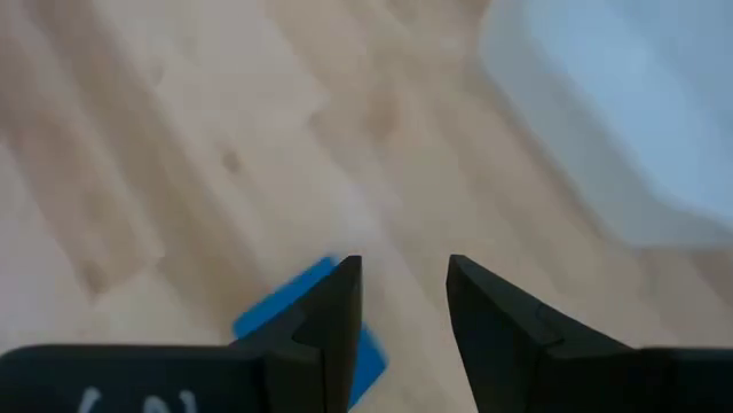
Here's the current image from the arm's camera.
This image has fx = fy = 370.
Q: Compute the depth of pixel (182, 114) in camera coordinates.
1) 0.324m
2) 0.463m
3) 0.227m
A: 3)
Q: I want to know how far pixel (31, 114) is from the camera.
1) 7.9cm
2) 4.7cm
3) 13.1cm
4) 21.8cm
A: 4)
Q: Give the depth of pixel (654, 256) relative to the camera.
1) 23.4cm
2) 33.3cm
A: 1)
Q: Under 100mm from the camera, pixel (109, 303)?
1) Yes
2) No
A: 2)
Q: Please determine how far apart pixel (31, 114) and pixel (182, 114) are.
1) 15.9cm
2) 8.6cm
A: 2)
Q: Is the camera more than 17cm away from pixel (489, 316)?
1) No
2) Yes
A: 1)
